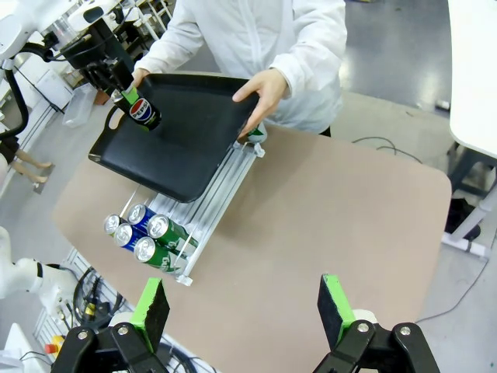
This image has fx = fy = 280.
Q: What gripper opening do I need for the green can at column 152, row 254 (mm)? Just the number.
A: 46
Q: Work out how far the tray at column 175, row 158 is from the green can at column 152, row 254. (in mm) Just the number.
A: 199
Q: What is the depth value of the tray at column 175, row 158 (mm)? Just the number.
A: 570
